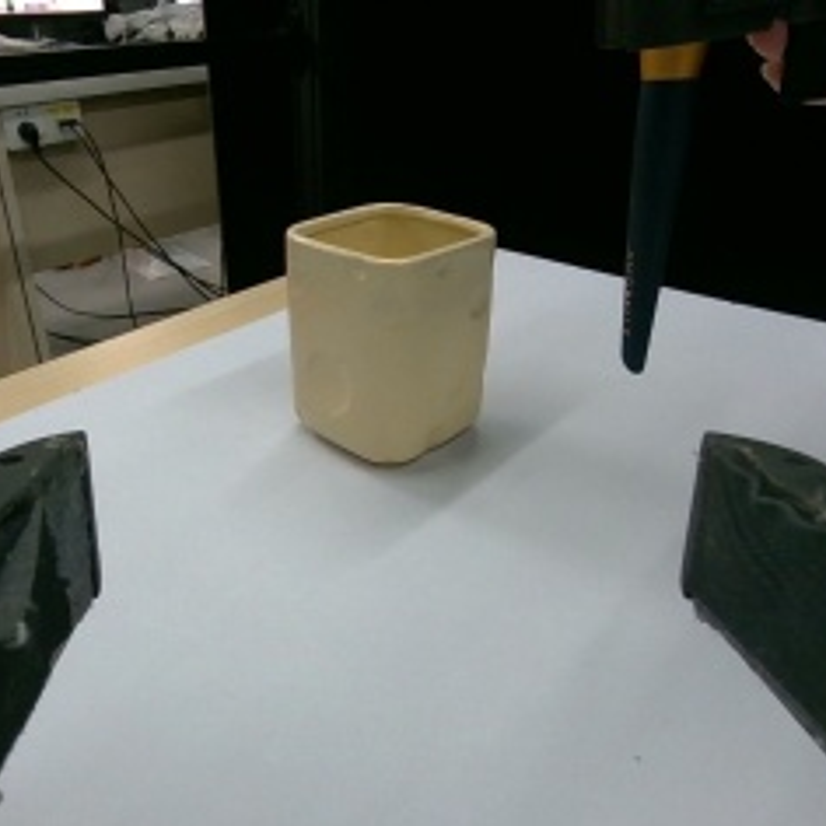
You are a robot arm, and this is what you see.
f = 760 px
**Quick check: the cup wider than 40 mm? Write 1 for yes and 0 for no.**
1

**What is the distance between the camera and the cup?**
Approximately 342 mm

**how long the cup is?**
Approximately 138 mm

